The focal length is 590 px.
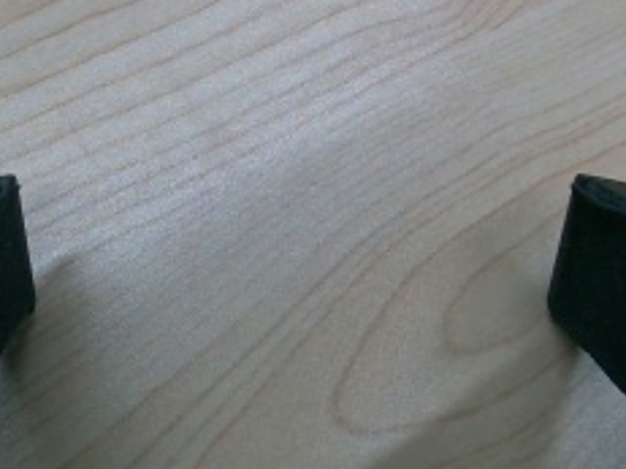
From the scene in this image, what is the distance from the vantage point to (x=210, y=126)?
0.111 m

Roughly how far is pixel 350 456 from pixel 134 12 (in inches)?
3.75

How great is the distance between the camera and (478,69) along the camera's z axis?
0.124 m

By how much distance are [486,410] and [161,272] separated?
58 mm

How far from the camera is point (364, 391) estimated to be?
9.8 cm

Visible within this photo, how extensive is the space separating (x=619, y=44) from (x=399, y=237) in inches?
2.66

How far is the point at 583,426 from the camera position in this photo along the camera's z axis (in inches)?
3.93

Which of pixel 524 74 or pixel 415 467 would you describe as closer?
pixel 415 467

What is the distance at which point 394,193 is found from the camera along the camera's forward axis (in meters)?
0.111

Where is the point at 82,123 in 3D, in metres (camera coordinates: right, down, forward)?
(-0.044, -0.021, 0.108)

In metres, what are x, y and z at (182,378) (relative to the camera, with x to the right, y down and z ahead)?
(-0.021, 0.023, 0.094)

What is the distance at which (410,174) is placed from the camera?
11.3 centimetres

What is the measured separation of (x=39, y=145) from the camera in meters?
0.106

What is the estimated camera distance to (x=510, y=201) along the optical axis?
11.3 cm

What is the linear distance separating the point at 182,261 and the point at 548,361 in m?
0.064

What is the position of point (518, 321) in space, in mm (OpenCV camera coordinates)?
(35, 15, 105)

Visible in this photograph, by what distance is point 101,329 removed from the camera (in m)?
0.095

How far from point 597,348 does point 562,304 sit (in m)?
0.017

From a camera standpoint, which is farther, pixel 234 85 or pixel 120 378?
pixel 234 85

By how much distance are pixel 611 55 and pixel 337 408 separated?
0.094m
